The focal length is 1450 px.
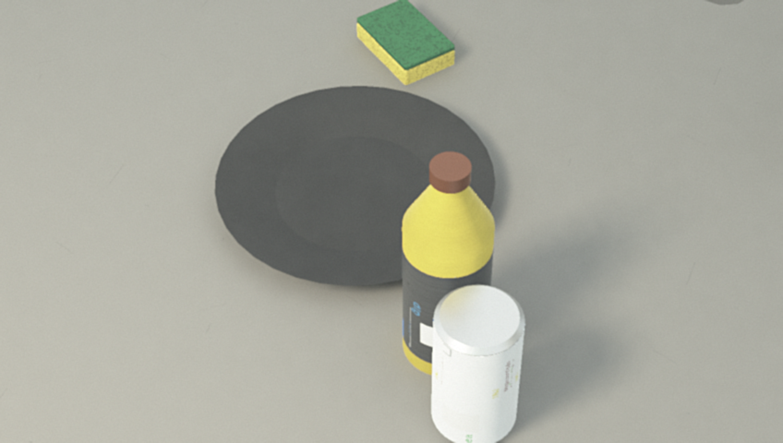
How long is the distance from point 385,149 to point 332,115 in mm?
63

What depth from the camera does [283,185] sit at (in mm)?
1302

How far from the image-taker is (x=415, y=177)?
1308 mm

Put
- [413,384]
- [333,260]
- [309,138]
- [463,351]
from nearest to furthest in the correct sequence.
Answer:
1. [463,351]
2. [413,384]
3. [333,260]
4. [309,138]

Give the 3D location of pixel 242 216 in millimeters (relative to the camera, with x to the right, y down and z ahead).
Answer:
(-130, -4, 1262)

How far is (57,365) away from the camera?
3.844 ft

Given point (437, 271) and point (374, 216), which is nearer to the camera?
point (437, 271)

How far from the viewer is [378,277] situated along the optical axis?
3.967 feet

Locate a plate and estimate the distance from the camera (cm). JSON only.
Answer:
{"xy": [339, 180], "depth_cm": 130.7}

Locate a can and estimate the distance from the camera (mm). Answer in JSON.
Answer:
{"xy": [476, 364], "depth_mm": 1034}

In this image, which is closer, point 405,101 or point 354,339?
point 354,339

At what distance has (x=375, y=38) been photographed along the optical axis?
1.411 m

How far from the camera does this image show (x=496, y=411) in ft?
3.546

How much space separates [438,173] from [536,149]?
326 mm

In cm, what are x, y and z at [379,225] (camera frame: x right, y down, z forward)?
(-1.0, 0.4, 126.8)

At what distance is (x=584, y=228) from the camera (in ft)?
4.166

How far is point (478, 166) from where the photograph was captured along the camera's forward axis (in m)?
1.299

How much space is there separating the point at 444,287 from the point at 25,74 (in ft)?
1.818

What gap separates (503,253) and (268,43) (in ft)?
1.170
